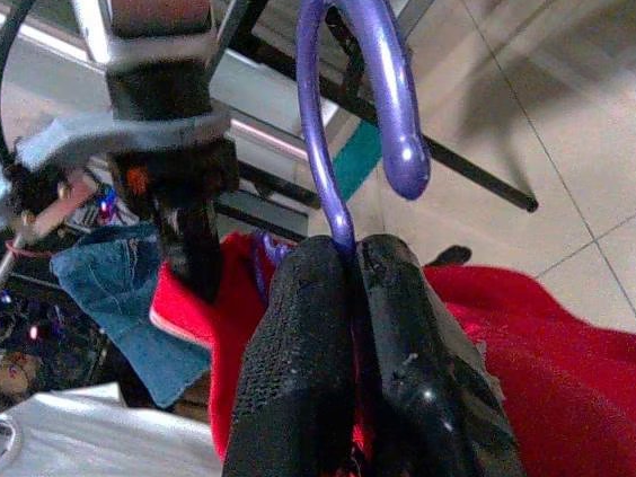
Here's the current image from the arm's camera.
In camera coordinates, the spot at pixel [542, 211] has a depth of 91 centimetres.
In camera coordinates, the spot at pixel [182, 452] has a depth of 84 centimetres.
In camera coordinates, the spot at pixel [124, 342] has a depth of 74 centimetres.
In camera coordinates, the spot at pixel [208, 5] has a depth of 21 centimetres.
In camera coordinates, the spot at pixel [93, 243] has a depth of 85 centimetres.
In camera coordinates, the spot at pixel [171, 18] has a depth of 20 centimetres.
